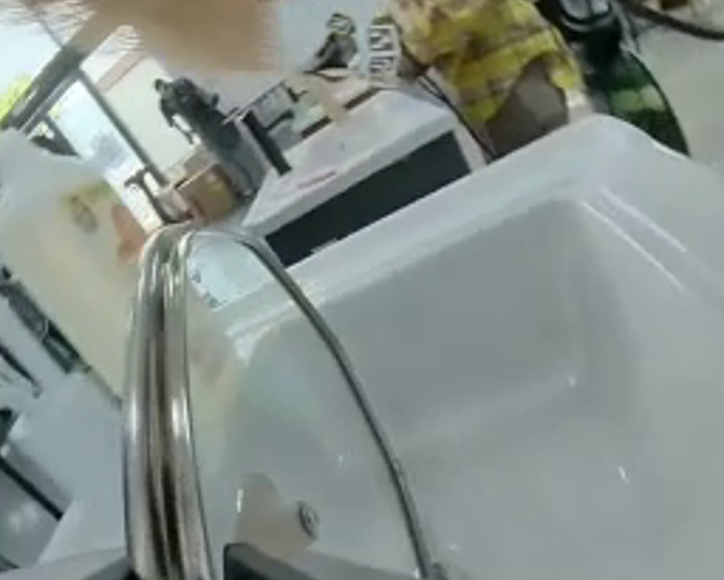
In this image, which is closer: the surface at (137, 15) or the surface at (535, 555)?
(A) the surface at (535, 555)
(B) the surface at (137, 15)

B

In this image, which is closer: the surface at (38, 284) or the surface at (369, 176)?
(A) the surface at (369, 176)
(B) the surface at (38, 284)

B

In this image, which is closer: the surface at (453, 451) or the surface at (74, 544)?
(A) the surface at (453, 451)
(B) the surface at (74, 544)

B

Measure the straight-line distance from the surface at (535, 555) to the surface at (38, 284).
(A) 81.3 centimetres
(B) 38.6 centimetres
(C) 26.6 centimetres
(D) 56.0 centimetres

B

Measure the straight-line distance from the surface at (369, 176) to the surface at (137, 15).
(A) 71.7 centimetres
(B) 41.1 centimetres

A

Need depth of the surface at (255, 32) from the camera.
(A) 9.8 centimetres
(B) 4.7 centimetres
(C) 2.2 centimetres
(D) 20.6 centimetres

A

